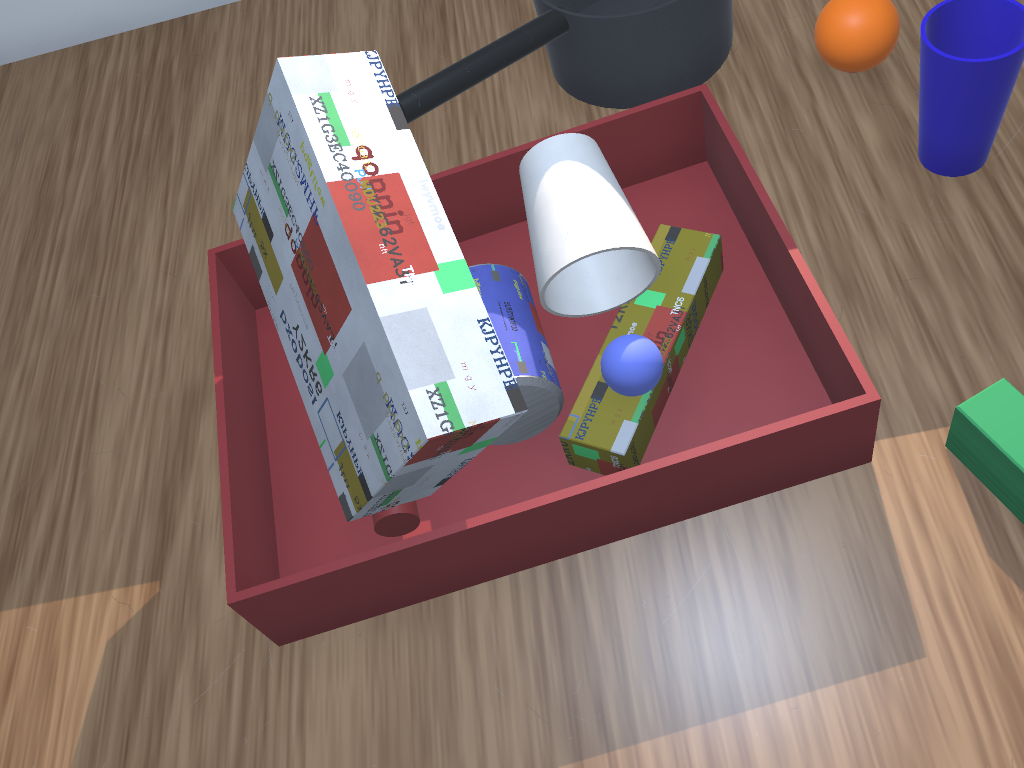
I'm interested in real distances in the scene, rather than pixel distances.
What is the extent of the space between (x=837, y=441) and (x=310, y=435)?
0.372 metres

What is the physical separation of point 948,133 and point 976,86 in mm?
48

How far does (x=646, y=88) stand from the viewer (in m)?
0.835

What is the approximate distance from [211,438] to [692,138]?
43.9cm

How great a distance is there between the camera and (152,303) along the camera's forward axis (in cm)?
85.4

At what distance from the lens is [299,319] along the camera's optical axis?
0.606 meters

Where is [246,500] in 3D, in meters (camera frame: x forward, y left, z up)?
(0.657, 0.176, -0.077)

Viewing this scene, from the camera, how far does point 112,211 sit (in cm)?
93.5

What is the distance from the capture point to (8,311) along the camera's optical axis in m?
0.890

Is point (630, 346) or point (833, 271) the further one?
point (833, 271)

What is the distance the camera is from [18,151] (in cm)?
102.4

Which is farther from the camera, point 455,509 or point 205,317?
point 205,317

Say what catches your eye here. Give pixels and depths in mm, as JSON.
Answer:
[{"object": "ball", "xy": [631, 365], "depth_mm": 613}]

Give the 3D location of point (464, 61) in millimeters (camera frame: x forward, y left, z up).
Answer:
(760, 36, 247)

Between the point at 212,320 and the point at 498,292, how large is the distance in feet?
0.701

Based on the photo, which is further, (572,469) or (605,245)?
(572,469)

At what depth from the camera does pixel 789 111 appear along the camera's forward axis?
81.2cm

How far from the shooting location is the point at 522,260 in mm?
783
